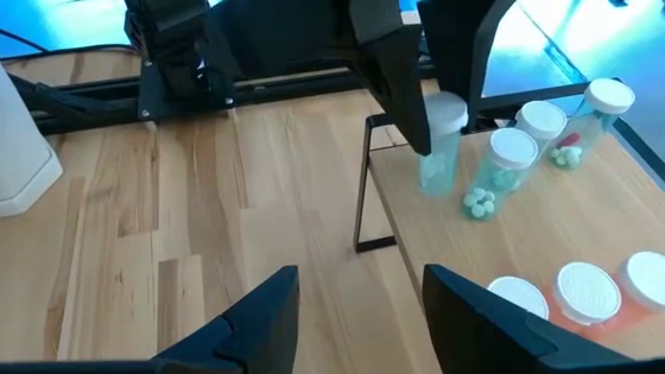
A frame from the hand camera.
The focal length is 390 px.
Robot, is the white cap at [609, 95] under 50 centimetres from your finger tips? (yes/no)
Yes
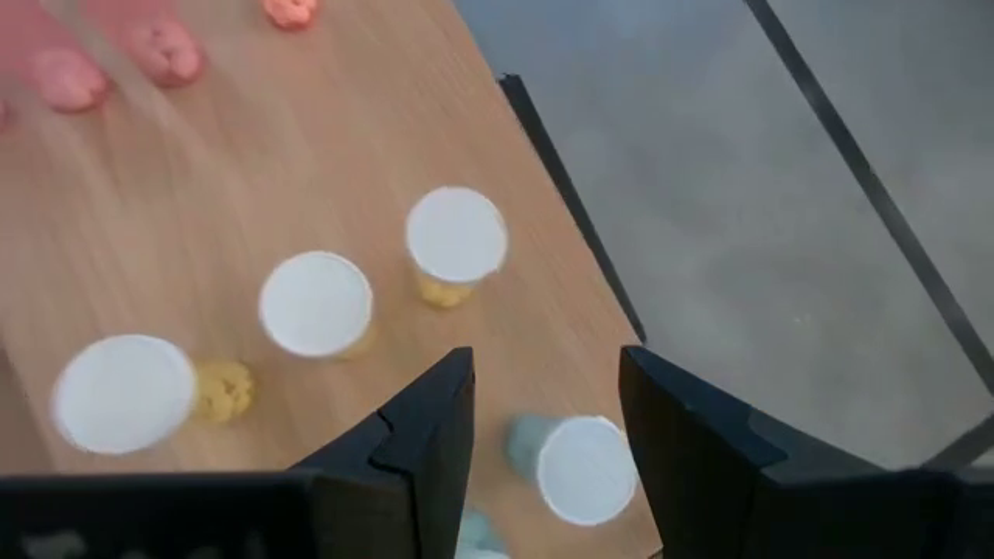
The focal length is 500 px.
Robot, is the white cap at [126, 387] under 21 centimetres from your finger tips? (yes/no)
Yes
